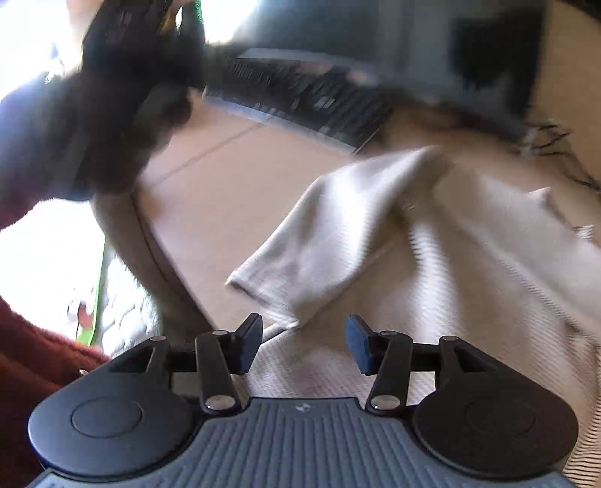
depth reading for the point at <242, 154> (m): 0.370
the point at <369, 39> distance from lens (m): 0.303
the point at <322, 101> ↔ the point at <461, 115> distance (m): 0.248
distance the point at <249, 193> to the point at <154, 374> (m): 0.273
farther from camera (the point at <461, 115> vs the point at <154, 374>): point at <461, 115>
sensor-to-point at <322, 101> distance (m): 0.383
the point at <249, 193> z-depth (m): 0.314
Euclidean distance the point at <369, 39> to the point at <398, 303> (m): 0.358
